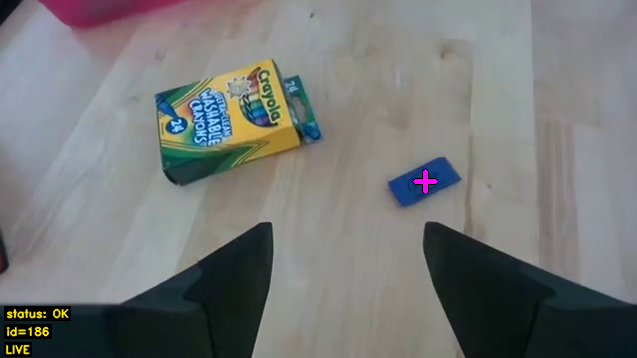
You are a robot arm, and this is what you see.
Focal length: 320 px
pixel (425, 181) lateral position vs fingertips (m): 0.063 right
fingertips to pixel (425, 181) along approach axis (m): 0.117
